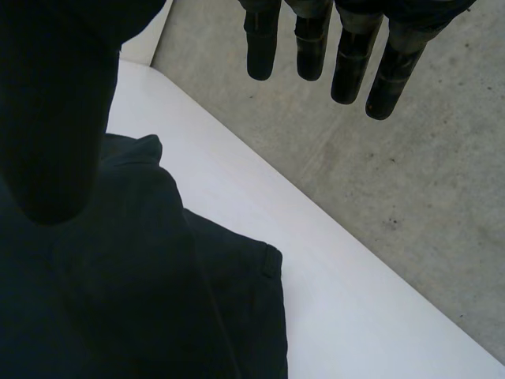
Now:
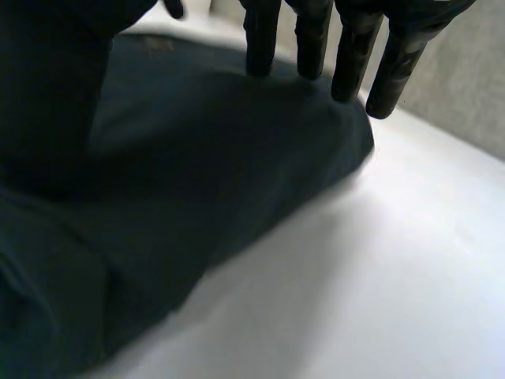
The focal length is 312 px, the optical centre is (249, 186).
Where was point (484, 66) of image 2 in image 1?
[353, 167]
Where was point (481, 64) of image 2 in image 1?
[352, 165]
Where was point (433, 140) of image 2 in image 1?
[311, 220]
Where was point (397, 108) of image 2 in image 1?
[292, 186]
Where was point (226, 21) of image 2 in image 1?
[165, 77]
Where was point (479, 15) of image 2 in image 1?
[351, 129]
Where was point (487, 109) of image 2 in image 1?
[353, 200]
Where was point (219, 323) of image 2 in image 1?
out of view
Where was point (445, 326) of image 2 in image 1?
out of view
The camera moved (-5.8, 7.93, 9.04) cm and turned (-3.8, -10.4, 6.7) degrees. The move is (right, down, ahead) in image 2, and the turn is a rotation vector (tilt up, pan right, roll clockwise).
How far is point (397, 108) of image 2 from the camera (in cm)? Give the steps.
In image 1: (292, 186)
Lens distortion: small
Corrected for the turn = (292, 186) rotated by (3.8, 10.4, -6.7) degrees = (350, 156)
Shift in y = 156 - 108 = 48 px
Pixels from centre = 156 - 186 = -30 px
Depth = (focal length * move down - pixels from centre * move ahead) / shift = (312 * 7.93 - (-30) * 9.04) / 48 = (2474.16 - (-271.2)) / 48 = 2745.36 / 48 = 57.2 cm
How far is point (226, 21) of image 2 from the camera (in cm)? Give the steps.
In image 1: (165, 77)
Lens distortion: small
Corrected for the turn = (165, 77) rotated by (3.8, 10.4, -6.7) degrees = (209, 65)
Shift in y = 65 - 21 = 44 px
Pixels from centre = 65 - 186 = -121 px
Depth = (focal length * move down - pixels from centre * move ahead) / shift = (312 * 7.93 - (-121) * 9.04) / 44 = (2474.16 - (-1093.84)) / 44 = 3568 / 44 = 81.1 cm
